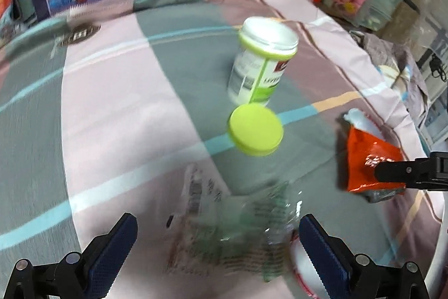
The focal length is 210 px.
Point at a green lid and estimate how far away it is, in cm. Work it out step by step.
Position in the image: (255, 130)
Edge pixels: (229, 117), (280, 142)
Apparent size = √((280 − 229)² + (142 − 117)²) = 57 px
Actual size ≈ 5.4 cm
Distance = focal length × actual size / apparent size = 210 × 5.4 / 57 = 19.9 cm
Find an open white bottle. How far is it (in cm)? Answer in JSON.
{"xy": [261, 60], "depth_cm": 15.8}
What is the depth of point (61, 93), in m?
0.193
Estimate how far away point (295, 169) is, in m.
0.189
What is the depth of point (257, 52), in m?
0.152
